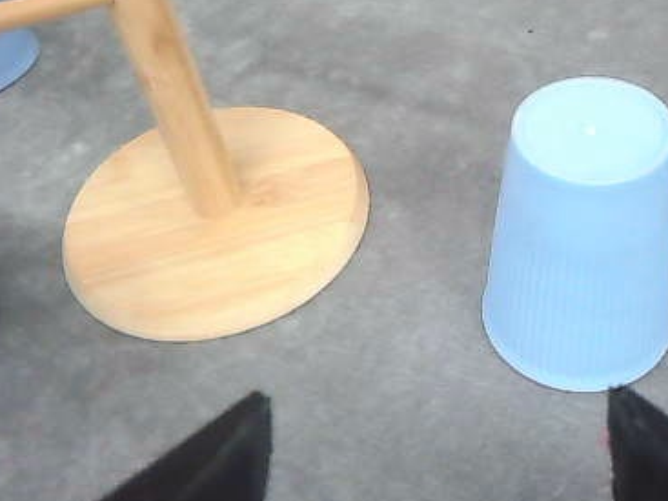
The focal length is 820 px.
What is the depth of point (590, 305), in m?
0.305
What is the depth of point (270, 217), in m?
0.399
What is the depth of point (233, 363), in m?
0.359
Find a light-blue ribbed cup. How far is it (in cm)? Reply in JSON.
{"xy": [579, 290], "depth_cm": 30.0}
